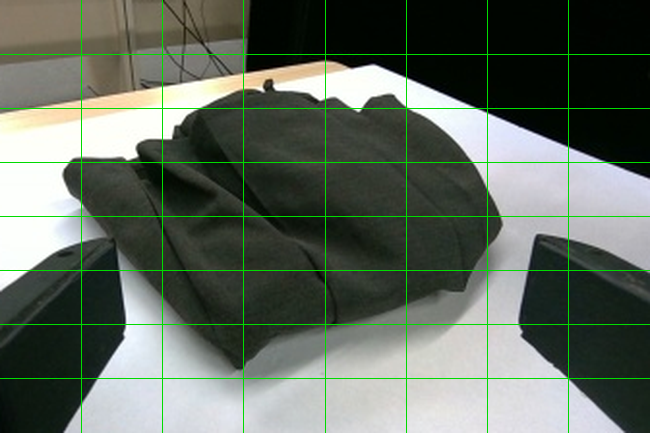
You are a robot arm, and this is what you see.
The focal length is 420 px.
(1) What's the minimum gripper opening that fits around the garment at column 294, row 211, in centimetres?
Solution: about 24.2 cm
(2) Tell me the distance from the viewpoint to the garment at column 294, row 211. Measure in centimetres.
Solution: about 26.1 cm
